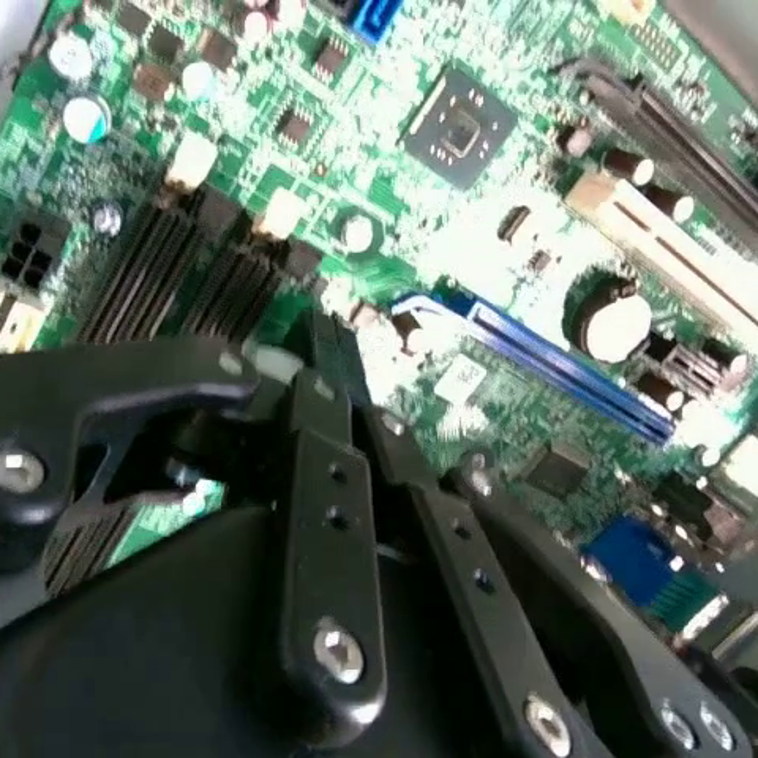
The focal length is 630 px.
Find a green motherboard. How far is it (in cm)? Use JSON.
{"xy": [316, 103], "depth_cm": 13.3}
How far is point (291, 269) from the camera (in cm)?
12.8
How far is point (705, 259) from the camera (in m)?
0.156
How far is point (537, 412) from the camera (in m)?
0.187
